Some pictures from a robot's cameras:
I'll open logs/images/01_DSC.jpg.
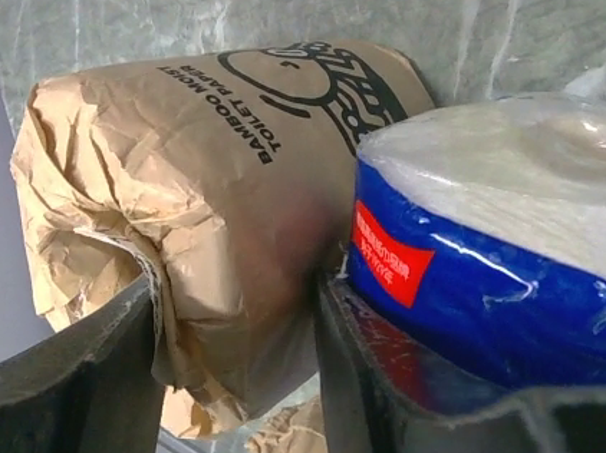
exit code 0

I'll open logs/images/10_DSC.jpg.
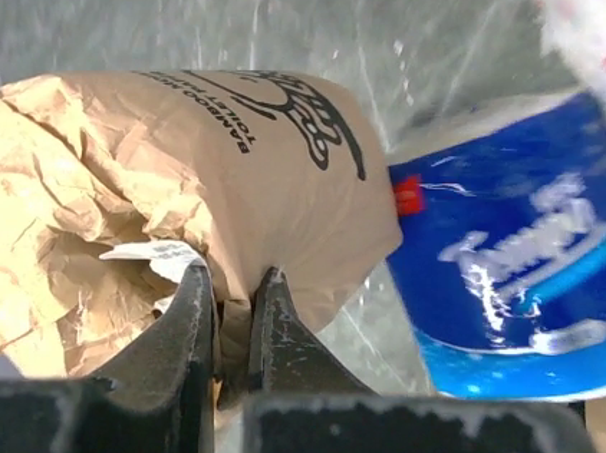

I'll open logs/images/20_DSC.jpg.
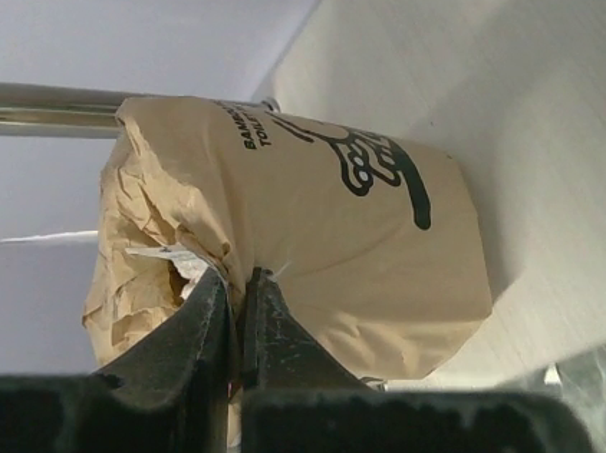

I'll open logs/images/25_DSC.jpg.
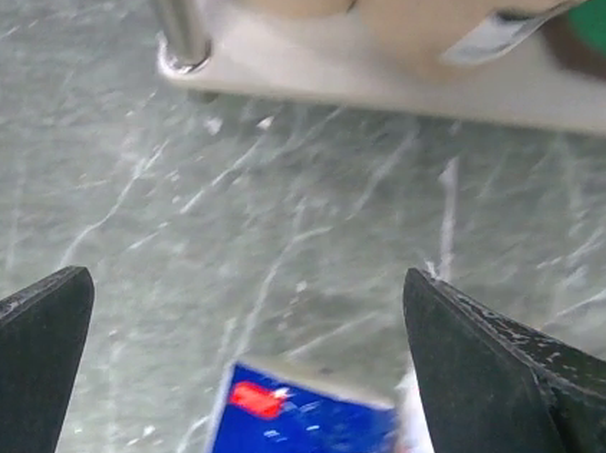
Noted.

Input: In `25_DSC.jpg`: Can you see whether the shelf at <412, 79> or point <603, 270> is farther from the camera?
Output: The more distant is point <603, 270>.
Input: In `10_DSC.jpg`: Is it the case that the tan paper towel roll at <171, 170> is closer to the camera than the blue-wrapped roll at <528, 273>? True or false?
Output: true
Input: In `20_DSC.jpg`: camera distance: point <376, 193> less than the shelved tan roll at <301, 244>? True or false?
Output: false
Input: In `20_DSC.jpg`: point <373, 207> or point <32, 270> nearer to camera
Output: That's point <373, 207>.
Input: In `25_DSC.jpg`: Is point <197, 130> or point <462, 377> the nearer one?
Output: Pretty sure it's point <462, 377>.
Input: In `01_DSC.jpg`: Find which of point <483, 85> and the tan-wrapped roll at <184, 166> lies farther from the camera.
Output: Point <483, 85> sits farther back.
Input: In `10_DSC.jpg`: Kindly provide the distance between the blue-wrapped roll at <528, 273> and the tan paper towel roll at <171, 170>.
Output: Roughly 0.145 metres in a straight line.
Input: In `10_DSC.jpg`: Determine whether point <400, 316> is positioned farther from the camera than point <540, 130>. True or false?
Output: true
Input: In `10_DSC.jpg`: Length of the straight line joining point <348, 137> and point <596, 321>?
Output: I'd say 0.114 metres.
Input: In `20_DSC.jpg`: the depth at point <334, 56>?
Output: The camera is 0.287 metres from point <334, 56>.
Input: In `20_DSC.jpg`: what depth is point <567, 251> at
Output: It's 0.193 metres away.
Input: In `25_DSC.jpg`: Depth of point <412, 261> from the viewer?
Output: Point <412, 261> sits about 0.409 metres away.
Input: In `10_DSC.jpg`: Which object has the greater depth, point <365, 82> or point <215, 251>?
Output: Point <365, 82> is the farther one.
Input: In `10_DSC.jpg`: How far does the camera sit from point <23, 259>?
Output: 0.139 metres.
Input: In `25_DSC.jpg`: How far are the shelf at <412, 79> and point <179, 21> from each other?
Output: Estimated: 0.150 metres.
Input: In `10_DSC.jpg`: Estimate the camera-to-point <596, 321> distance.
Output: Around 0.209 metres.
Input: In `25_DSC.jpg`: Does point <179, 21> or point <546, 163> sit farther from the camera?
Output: That would be point <546, 163>.
